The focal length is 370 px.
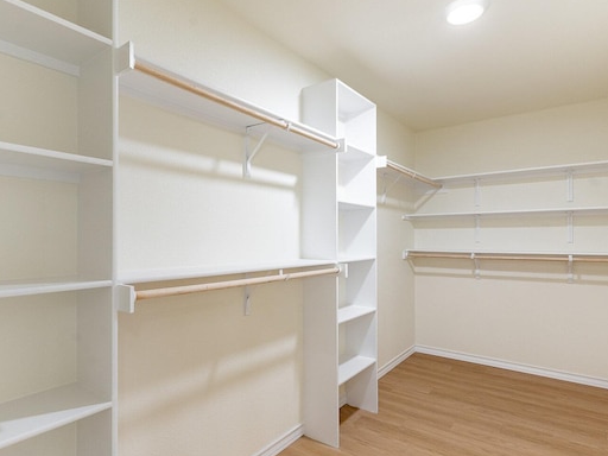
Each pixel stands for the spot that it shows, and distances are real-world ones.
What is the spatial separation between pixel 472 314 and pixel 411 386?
45.5 inches

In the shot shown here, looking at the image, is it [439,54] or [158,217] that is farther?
[439,54]

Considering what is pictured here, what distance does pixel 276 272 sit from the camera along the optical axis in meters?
2.08

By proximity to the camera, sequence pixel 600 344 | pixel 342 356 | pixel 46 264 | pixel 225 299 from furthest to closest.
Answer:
pixel 600 344, pixel 342 356, pixel 225 299, pixel 46 264

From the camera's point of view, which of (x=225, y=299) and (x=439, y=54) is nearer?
(x=225, y=299)

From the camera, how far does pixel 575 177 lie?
3.52 m

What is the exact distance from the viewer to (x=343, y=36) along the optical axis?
2308 mm

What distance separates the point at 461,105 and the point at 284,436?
313cm

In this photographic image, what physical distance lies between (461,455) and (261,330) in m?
1.42

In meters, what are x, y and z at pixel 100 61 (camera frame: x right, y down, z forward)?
(-0.67, -0.54, 1.20)

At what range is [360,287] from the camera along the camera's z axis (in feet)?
9.54

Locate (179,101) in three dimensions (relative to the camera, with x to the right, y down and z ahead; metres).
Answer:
(-0.55, -0.56, 1.64)

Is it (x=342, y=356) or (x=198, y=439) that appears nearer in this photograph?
(x=198, y=439)

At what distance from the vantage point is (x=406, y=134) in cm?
416

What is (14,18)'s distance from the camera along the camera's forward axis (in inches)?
39.5

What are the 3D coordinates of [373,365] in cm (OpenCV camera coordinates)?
(51, 102, 277)

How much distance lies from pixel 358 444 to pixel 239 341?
1.09m

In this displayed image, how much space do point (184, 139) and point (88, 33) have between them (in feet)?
2.12

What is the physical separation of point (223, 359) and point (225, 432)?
383 mm

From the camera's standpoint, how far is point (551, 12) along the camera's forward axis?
83.4 inches

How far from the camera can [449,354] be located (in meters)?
4.07

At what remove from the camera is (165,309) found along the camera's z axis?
1613mm

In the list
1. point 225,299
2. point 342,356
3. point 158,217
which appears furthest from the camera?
point 342,356
